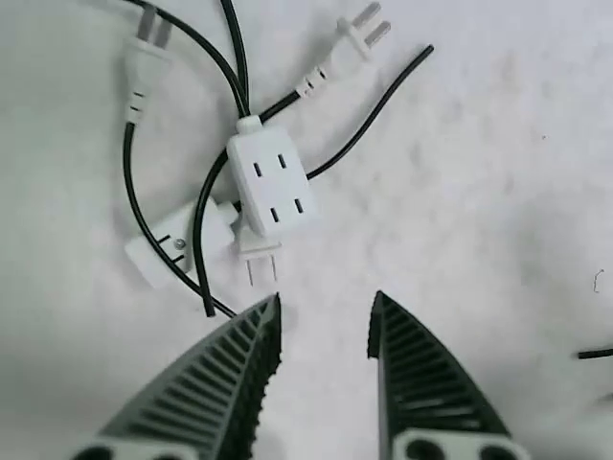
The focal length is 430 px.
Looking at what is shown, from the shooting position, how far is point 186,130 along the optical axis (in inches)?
8.42

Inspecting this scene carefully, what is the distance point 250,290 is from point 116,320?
0.077 m

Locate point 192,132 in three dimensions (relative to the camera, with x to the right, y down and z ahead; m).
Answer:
(-0.052, -0.045, 0.214)

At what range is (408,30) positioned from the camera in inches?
8.10

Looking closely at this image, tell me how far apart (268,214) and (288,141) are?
0.035 metres

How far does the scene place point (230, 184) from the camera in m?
0.220

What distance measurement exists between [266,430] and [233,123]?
0.601 ft

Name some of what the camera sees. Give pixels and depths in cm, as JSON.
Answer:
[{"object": "loose white two-prong plug", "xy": [255, 241], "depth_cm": 22.5}, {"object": "white double outlet", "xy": [270, 183], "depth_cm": 19.8}]

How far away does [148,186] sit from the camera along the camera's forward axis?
221mm

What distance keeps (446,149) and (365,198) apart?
0.047 m

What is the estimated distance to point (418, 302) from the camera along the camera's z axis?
0.244 m

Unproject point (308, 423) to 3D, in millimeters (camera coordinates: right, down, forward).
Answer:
(7, 120, 265)

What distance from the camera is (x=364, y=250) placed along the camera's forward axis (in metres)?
0.234

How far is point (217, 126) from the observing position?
0.702ft

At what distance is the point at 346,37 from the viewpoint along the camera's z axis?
205mm
